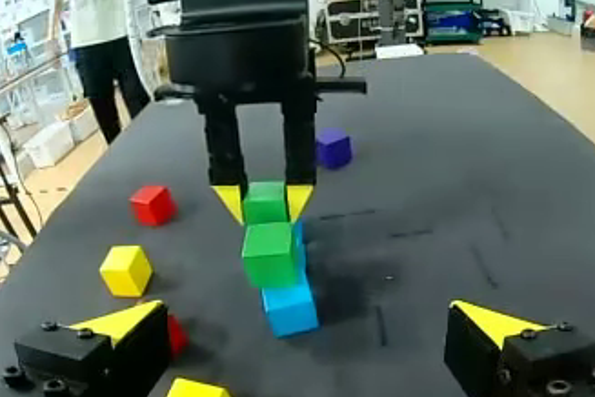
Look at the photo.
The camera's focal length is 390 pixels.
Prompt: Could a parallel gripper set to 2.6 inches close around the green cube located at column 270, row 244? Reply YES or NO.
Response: YES.

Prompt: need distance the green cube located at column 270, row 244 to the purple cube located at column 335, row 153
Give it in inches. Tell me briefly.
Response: Straight line: 7.7 inches.

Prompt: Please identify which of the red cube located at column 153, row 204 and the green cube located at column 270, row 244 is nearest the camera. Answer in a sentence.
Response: The closer one is the green cube.

